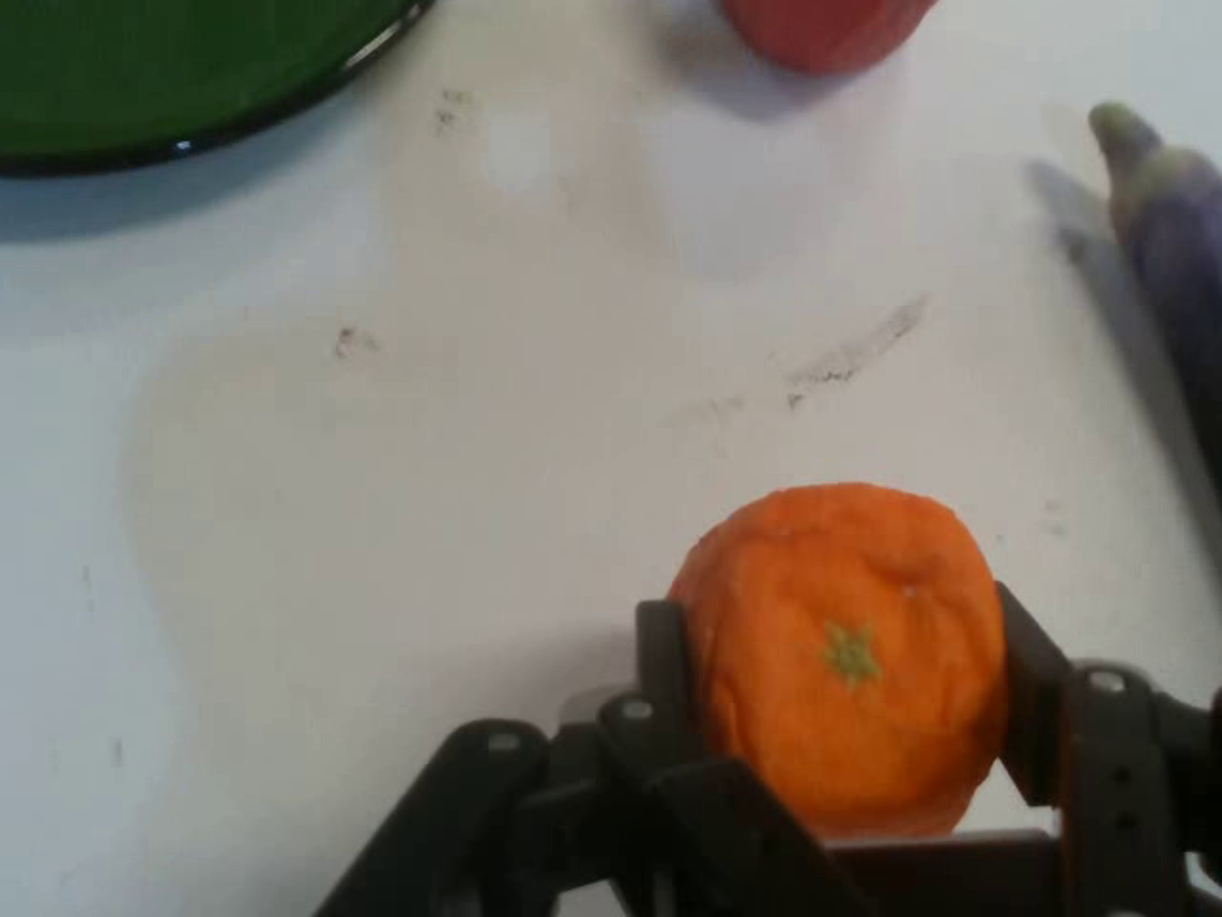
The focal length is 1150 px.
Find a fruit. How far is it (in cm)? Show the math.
Location: (842, 606)
Endpoints: (694, 665), (1003, 654)
Size in the image = √((1003 - 694)² + (665 - 654)²) = 309 px
Real size ≈ 4.0 cm
Distance = focal length · real size / size in the image = 1150 · 4.0 / 309 = 14.9 cm
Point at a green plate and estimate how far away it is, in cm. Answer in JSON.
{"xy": [111, 85], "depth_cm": 30.3}
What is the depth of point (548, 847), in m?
0.12
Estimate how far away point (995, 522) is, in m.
0.30
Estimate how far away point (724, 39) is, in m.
0.33
